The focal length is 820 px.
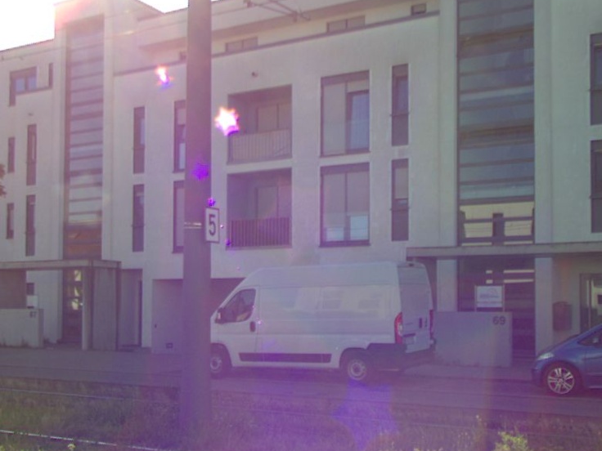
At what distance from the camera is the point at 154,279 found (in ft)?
94.3

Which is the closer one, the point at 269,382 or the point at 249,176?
the point at 269,382

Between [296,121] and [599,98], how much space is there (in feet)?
29.6

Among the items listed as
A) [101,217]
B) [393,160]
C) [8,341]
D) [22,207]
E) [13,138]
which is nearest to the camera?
[393,160]

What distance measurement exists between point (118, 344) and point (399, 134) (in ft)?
37.5

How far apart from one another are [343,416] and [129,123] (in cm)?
2071

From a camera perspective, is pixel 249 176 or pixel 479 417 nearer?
pixel 479 417

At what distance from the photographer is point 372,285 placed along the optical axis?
16.5 metres

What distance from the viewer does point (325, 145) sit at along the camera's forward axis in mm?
26120

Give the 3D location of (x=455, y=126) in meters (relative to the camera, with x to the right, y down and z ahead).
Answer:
(4.43, -2.77, 24.32)

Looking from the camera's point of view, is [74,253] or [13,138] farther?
[13,138]

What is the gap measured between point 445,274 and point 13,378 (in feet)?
40.3

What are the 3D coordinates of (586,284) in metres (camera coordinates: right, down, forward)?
(7.96, 1.65, 23.55)

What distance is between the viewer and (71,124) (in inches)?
1237

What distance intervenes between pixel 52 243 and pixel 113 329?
19.6 feet

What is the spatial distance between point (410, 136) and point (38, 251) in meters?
15.7

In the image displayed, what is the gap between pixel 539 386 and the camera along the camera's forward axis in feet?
49.4

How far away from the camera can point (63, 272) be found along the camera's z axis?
2685 cm

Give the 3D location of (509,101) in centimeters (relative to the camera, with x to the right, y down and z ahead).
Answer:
(592, -342, 2419)

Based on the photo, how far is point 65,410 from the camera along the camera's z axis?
435 inches

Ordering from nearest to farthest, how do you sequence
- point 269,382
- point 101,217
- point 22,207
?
point 269,382 < point 101,217 < point 22,207

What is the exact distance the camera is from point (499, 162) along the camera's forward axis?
23.6 metres

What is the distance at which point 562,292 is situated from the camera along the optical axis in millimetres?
23583
